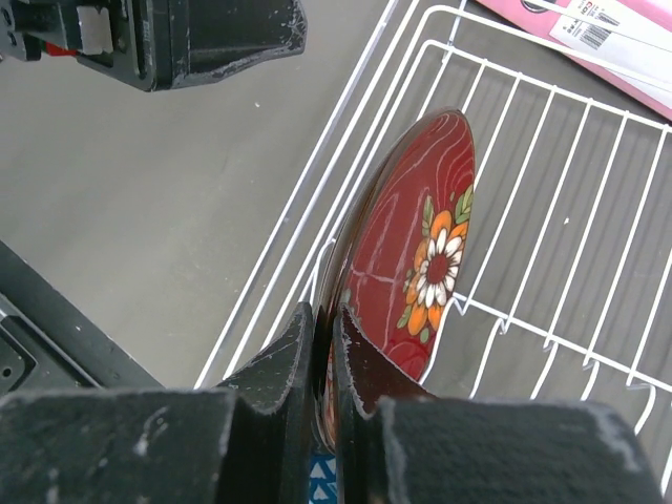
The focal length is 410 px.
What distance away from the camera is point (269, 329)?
32.1 centimetres

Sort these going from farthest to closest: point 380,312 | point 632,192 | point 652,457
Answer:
point 632,192 > point 652,457 > point 380,312

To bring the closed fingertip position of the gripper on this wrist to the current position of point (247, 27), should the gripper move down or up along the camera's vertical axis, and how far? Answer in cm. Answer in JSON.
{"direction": "up", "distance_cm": 8.6}

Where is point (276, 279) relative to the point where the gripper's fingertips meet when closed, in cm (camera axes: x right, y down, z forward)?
(-4.3, -0.1, 17.9)

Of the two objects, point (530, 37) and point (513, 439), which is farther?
point (530, 37)

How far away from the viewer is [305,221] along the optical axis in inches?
13.22

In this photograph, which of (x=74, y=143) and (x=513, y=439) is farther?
(x=74, y=143)

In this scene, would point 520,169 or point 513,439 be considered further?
point 520,169

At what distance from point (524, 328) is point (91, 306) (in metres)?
0.342

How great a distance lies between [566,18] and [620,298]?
224 mm

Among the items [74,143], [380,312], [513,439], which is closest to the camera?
[513,439]

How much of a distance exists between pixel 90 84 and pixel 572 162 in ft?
1.393

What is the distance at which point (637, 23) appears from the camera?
0.294m

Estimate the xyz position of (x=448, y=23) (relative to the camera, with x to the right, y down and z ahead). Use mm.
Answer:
(101, -207, 365)

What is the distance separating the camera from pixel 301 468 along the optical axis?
0.056 m

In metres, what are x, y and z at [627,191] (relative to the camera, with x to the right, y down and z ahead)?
(0.236, -0.052, 0.329)

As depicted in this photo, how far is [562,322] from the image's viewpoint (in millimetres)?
311

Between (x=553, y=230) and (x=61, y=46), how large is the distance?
334mm

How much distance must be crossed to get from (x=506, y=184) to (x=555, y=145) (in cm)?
5.5

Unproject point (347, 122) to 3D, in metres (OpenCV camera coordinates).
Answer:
(0.010, -0.114, 0.351)

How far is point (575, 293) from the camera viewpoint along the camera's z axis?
1.035 feet

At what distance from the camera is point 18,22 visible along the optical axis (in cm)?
8.5

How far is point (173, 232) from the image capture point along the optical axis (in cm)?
33.8

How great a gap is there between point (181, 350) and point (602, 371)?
320mm

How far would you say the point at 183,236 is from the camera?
0.337m

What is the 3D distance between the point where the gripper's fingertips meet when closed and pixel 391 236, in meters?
0.053

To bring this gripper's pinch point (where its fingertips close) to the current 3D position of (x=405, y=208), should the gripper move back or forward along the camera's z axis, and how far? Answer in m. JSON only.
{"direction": "forward", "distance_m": 0.037}
